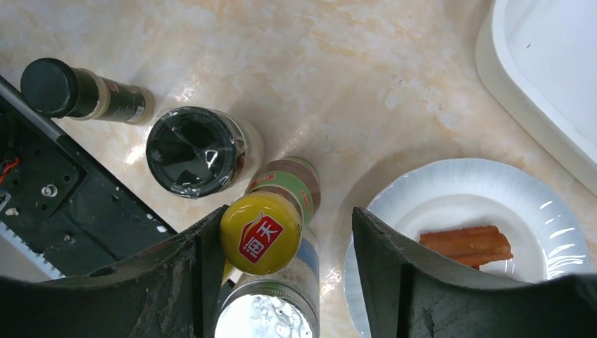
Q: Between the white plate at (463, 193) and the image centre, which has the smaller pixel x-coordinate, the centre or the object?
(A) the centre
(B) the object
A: (A)
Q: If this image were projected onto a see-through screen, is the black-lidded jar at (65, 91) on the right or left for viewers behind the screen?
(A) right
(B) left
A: (A)
